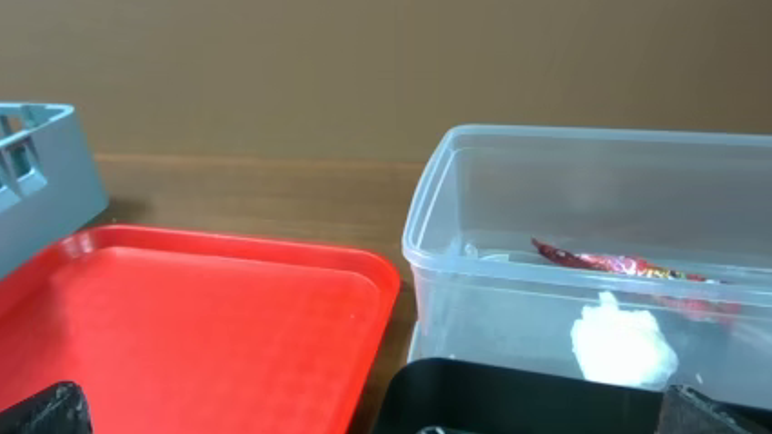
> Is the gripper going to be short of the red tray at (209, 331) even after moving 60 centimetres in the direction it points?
No.
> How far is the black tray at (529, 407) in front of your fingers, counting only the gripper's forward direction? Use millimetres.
155 millimetres.
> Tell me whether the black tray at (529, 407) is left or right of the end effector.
Right.
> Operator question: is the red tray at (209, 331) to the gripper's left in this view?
Yes.
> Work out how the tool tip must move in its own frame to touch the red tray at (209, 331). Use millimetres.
Left by 111 millimetres, down by 176 millimetres, forward by 251 millimetres.
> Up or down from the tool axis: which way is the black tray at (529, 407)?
Down.
